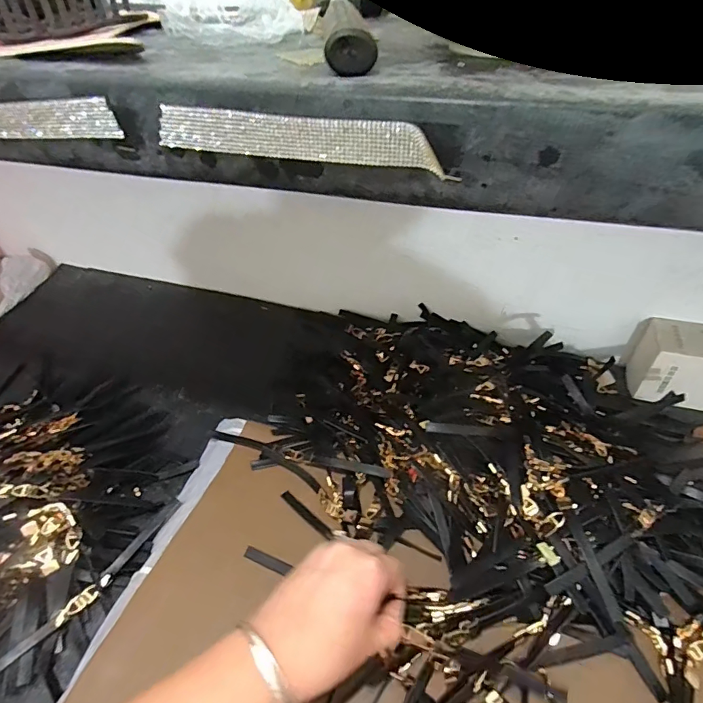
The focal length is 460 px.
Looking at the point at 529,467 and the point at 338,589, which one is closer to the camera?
the point at 338,589

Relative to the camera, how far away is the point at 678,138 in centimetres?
18.1

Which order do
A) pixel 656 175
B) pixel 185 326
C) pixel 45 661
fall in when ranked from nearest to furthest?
pixel 656 175, pixel 45 661, pixel 185 326

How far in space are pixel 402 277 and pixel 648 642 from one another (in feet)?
1.492

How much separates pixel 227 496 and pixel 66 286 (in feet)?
1.741

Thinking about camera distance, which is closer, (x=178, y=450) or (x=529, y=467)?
(x=529, y=467)

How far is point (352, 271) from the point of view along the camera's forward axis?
2.100 feet

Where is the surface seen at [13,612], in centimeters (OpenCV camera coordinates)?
(-29.5, 22.8, 39.9)

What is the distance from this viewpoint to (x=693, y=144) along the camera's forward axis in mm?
180

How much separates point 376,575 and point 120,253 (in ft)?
2.530

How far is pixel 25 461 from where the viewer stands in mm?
456

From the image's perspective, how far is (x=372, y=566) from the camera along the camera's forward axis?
30.5 centimetres

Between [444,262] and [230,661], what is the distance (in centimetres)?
48.9

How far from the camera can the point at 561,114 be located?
7.42 inches

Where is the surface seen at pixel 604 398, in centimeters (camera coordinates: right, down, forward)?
(31.8, 5.9, 57.3)

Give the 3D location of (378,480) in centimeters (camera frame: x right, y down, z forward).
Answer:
(2.7, 13.1, 46.3)

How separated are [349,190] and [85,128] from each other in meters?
0.152

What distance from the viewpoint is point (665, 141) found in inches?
7.20

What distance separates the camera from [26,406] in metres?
0.553

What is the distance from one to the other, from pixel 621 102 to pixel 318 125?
128mm

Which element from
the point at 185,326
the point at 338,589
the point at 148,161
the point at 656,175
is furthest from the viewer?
the point at 185,326

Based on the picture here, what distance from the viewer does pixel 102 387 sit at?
58.1 centimetres

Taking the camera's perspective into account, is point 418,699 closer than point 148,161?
No
